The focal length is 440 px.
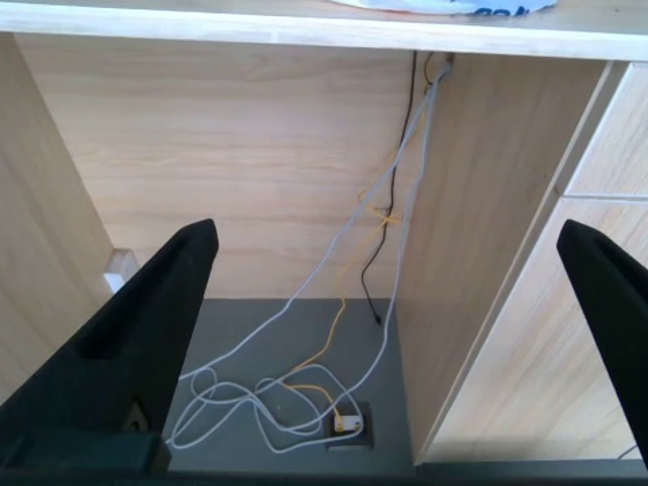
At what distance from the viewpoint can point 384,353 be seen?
117.2cm

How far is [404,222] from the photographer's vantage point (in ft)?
3.509

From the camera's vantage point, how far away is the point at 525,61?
47.1 cm

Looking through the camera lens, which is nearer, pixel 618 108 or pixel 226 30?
pixel 226 30

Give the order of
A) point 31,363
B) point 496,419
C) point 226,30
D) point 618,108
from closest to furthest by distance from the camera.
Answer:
point 226,30, point 618,108, point 496,419, point 31,363

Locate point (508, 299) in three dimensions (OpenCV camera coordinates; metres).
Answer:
(0.216, 0.065, 0.514)

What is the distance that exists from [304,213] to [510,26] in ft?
2.642

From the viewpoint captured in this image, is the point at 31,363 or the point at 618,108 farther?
the point at 31,363

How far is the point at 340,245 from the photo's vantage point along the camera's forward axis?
3.746 ft

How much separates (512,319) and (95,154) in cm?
87.1

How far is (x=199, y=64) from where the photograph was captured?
83.2cm

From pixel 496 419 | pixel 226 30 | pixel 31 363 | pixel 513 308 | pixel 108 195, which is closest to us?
pixel 226 30

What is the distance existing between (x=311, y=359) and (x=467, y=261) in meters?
0.637

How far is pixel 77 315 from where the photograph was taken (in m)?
1.015

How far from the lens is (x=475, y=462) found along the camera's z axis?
0.920 metres

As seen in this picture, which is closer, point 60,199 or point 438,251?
point 438,251

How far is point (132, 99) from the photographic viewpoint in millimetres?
887

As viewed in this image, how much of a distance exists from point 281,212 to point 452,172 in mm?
468

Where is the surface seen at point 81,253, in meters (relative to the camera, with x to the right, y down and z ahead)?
(-0.520, 0.022, 1.026)

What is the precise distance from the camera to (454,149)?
720 mm

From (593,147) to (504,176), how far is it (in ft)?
0.542

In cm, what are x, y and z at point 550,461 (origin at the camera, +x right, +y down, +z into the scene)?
(47.8, 46.0, 91.6)

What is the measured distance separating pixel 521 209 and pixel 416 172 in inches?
19.76
